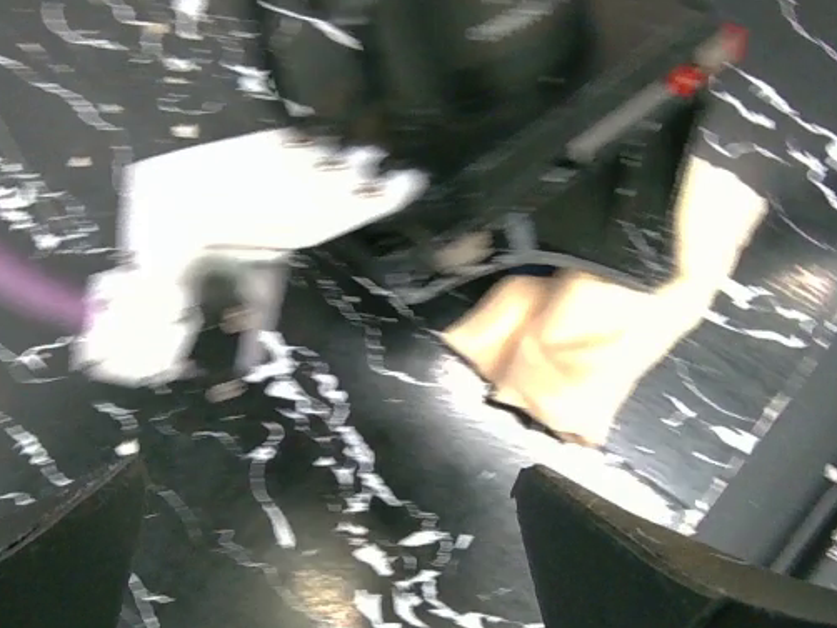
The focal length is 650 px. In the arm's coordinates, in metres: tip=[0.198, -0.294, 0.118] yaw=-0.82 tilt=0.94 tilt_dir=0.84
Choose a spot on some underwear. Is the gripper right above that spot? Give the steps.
Underwear: at (586, 333)
Where the gripper would land: (365, 458)
Gap right in the picture: about 0.077 m
Gap up in the picture: about 0.044 m
Picture right, in the arm's axes = (cos(yaw), sin(yaw)) = (cos(-0.82), sin(-0.82)) = (0.682, -0.731)
Picture up, in the arm's axes = (-sin(yaw), cos(yaw)) = (0.731, 0.682)
Move = gap right * picture right + gap up * picture up = 0.077 * (0.682, -0.731) + 0.044 * (0.731, 0.682) = (0.085, -0.026) m
Target = tip + move = (0.198, -0.294) + (0.085, -0.026) = (0.283, -0.320) m
Length of the move = sqrt(0.085^2 + (-0.026)^2) = 0.089 m
Lined up (within 0.02 m)? 0.089 >= 0.02, so no
